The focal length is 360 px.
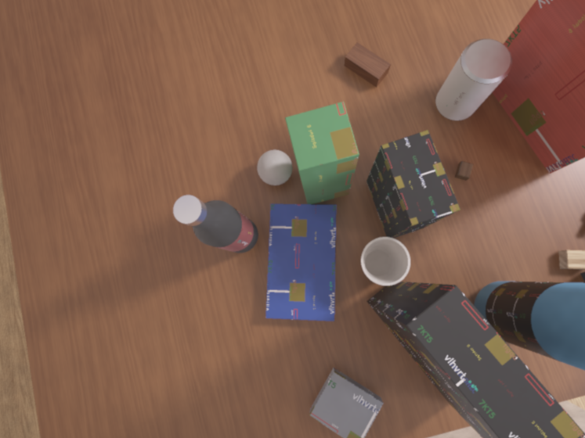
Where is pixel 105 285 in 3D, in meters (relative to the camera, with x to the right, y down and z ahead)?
(-0.317, 0.113, 0.603)

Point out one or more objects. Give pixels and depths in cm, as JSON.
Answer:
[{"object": "ball", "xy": [274, 167], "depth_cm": 55.1}, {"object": "box", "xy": [346, 407], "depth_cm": 51.2}, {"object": "block", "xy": [366, 64], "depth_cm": 59.5}]

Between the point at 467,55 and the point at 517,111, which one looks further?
the point at 517,111

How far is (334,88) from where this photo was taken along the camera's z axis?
62.2cm

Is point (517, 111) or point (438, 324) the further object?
point (517, 111)

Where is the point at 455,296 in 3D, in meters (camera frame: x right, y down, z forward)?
(0.128, 0.061, 0.279)

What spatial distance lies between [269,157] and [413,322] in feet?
1.157

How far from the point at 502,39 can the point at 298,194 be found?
0.435m

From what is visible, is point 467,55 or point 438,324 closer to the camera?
point 438,324

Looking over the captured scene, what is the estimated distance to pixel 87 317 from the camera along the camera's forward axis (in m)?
0.598

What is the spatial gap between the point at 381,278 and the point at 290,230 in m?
0.159

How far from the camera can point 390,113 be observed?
23.81 inches

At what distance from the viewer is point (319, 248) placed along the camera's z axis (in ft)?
1.831

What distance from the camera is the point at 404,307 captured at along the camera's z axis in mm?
337

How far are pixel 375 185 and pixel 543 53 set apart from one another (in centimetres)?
27.1

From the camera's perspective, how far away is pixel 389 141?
0.597 m

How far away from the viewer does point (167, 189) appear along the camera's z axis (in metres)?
0.621

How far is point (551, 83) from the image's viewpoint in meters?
0.477
